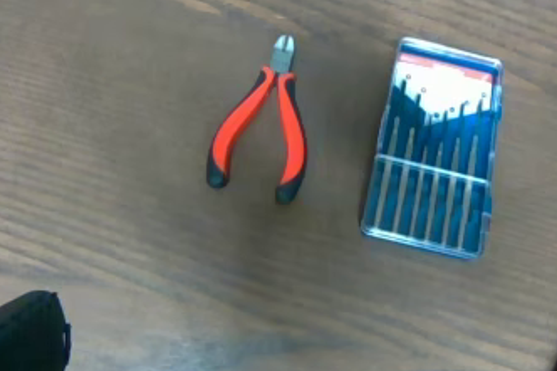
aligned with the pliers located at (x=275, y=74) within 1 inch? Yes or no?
no
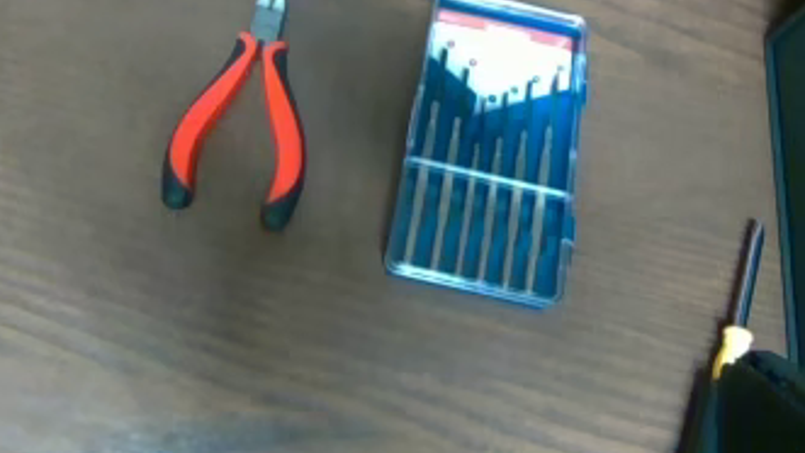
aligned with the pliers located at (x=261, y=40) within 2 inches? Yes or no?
no
